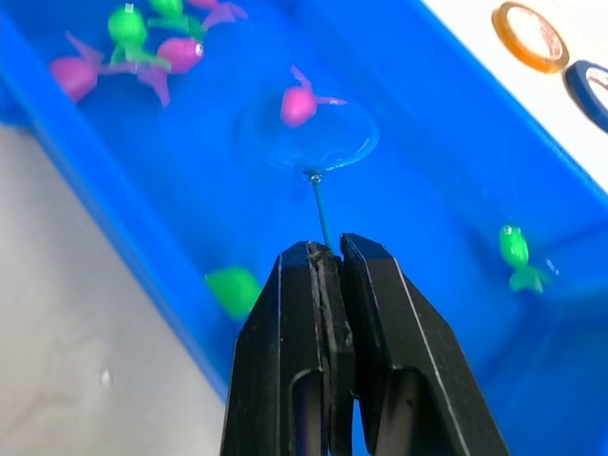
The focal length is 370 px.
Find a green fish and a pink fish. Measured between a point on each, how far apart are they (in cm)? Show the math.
Green fish: pixel (526, 277), depth ~ 21.0 cm
Pink fish: pixel (300, 102), depth ~ 19.7 cm
Gap in the image plane ~ 15.9 cm
Depth gap = 21.0 - 19.7 = 1.3 cm
Distance = sqrt(gap in the image plane**2 + depth gap**2) = sqrt(15.9**2 + 1.3**2) = 16.0 cm
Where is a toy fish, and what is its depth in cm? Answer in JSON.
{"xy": [172, 18], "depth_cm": 18.7}
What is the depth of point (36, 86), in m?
0.110
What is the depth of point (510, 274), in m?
0.220
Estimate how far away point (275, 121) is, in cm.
20.2
